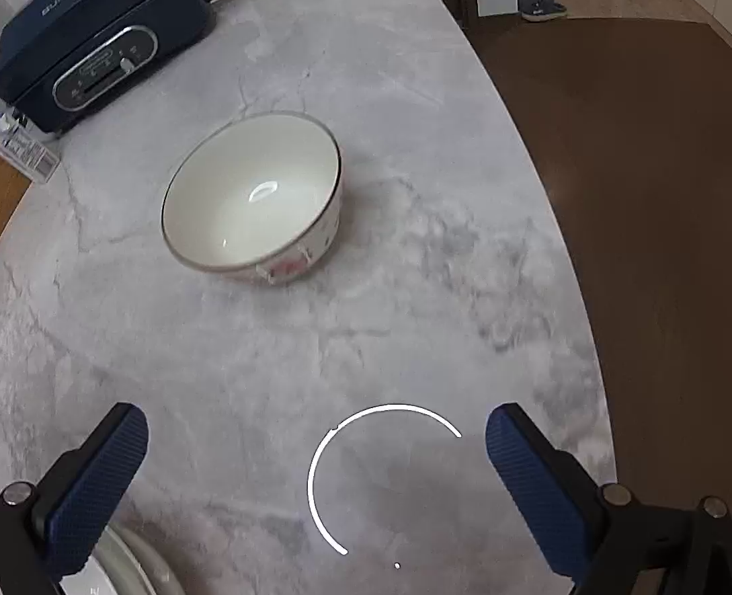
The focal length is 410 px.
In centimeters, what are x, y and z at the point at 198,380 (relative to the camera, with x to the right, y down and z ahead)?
(-11.2, 5.7, 26.0)

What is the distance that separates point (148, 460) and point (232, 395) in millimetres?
83

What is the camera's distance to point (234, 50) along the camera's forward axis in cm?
41.4

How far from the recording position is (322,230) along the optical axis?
0.23 m

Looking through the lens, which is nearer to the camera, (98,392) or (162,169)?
(98,392)

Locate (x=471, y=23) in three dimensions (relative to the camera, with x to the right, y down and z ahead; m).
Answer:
(0.497, -1.174, 1.467)

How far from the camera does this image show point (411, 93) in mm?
321

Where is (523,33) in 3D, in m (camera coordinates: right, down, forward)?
(0.717, -1.115, 1.427)

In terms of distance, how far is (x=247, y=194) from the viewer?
0.937 ft

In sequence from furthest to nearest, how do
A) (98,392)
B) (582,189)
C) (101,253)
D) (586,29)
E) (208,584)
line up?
1. (586,29)
2. (582,189)
3. (101,253)
4. (98,392)
5. (208,584)

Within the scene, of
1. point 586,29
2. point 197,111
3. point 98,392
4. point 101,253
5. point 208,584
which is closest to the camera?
point 208,584

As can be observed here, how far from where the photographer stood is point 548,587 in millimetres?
172

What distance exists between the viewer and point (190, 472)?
236mm

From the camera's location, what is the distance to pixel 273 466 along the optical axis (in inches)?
9.02

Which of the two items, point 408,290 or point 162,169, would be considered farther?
point 162,169

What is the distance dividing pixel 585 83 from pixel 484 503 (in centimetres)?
161.0

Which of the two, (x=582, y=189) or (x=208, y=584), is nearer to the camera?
(x=208, y=584)

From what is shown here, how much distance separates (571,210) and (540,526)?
1.19 meters

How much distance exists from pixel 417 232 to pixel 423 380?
97mm

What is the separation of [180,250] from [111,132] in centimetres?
32.3

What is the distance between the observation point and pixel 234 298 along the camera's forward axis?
279 mm

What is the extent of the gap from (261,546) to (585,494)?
8.12 inches

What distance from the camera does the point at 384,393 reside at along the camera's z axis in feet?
0.77
